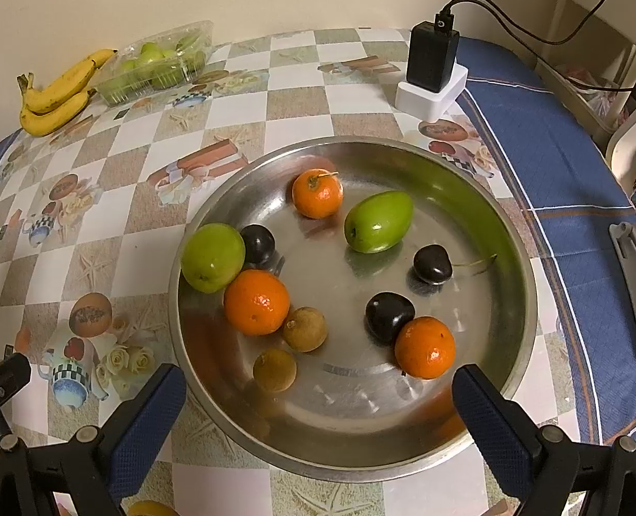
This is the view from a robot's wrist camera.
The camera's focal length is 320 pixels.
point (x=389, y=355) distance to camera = 19.1 cm
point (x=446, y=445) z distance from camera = 13.4 cm
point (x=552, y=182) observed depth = 25.5 cm
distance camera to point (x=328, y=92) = 32.9 cm
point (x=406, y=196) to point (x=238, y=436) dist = 18.6 cm
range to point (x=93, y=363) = 19.5 cm
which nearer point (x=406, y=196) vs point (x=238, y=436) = point (x=238, y=436)
